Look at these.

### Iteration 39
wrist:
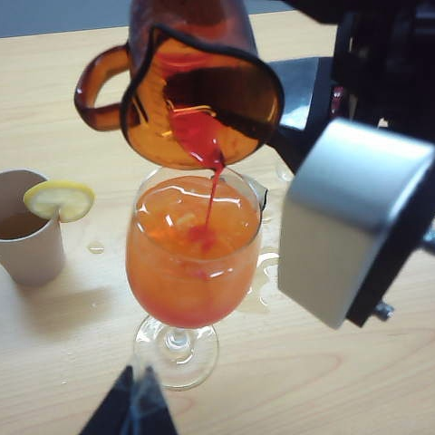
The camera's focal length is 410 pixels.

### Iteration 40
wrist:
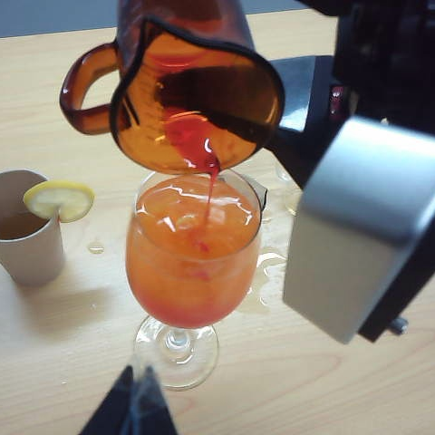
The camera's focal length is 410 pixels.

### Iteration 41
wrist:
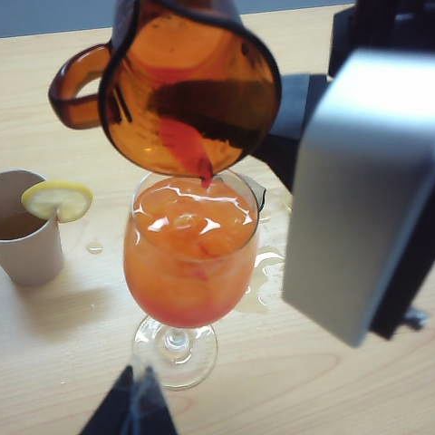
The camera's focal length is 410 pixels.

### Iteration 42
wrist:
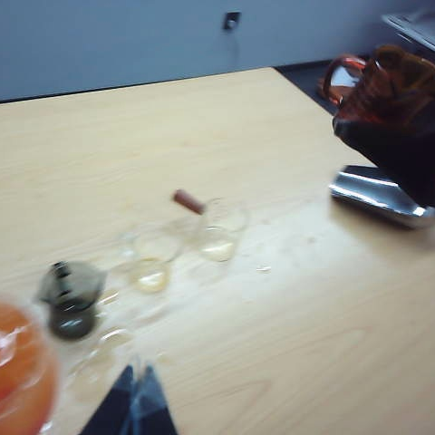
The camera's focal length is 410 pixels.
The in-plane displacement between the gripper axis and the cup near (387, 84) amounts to 5.9 in to the right and 0.9 in up.
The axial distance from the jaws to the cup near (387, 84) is 8.9 in.
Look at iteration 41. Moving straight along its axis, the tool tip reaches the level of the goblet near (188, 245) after 4.1 in.
